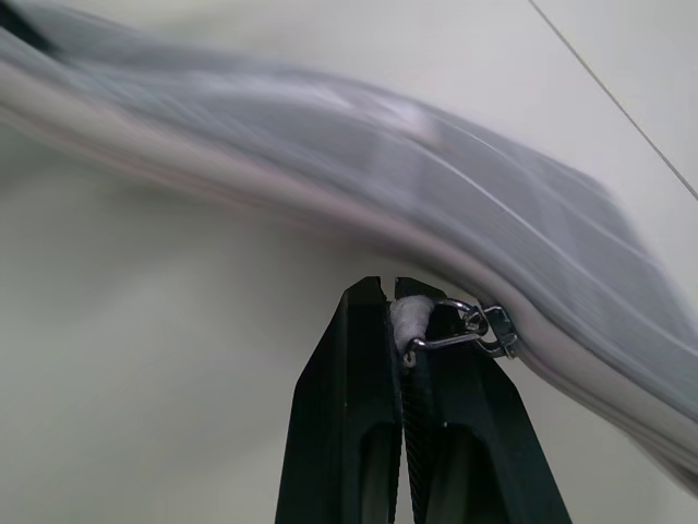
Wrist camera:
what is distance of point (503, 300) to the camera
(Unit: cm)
It's 7.5 cm away.
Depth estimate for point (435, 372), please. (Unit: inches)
It's about 2.6 in away.
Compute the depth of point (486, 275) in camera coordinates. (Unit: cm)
Depth: 7.7 cm.
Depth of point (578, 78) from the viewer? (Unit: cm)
Roughly 21.1 cm.
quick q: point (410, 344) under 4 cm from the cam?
no
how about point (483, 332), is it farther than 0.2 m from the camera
no
